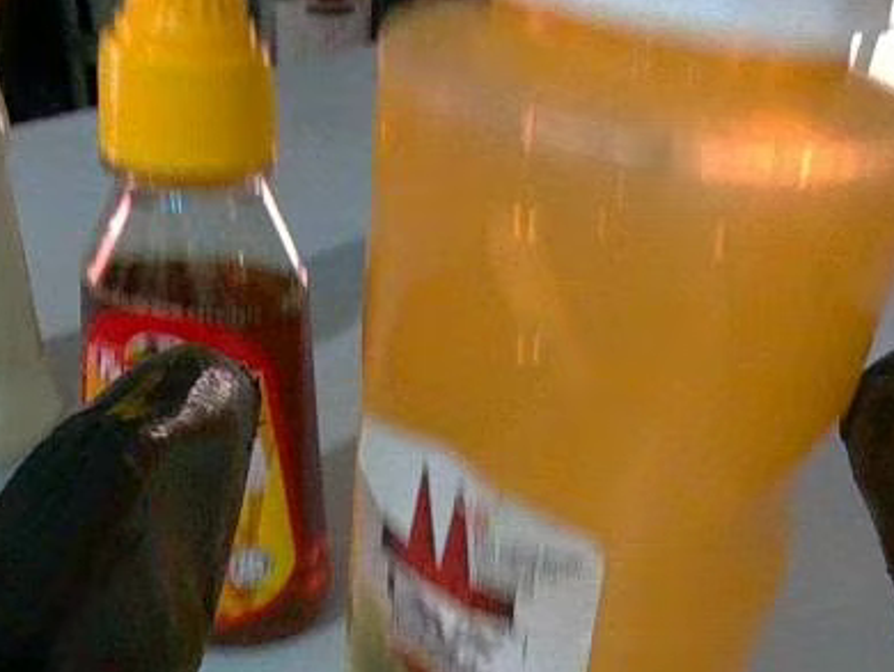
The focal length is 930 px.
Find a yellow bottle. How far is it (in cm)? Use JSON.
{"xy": [647, 198], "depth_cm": 7.1}
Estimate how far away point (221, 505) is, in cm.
8.7
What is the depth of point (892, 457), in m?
0.092
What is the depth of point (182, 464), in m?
0.076
